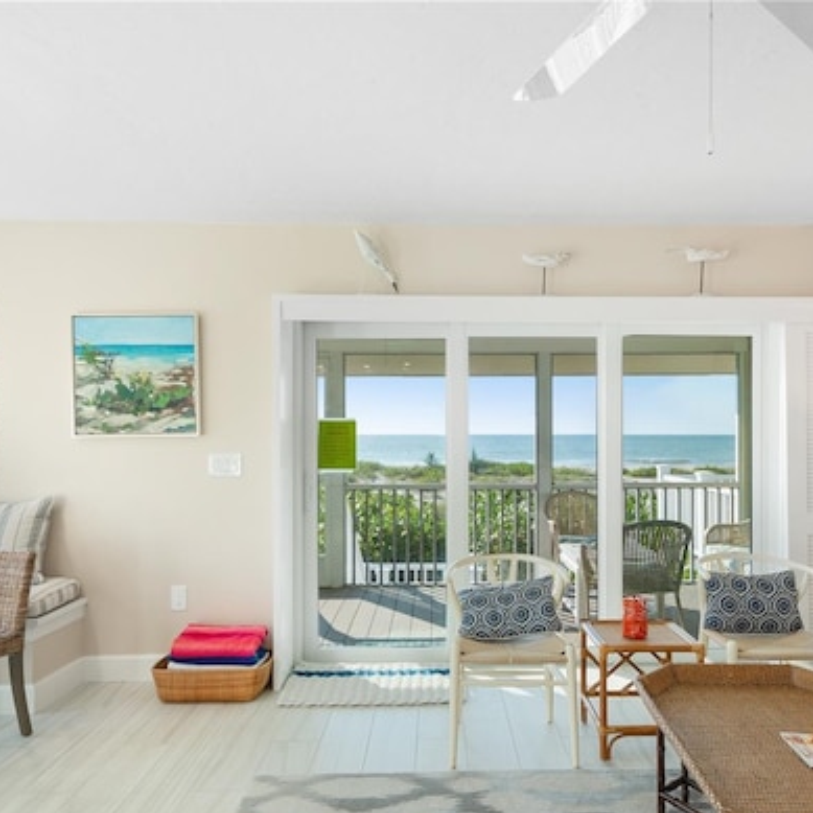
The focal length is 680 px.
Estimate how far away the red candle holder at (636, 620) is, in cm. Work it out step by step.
Edges: (635, 595), (635, 641)
Actual span ≈ 19.5 cm
Span in pixels = 641 − 595 = 46 px
Depth = focal length × actual span ÷ span in pixels = 680 × 19.5 ÷ 46 = 288.3 cm
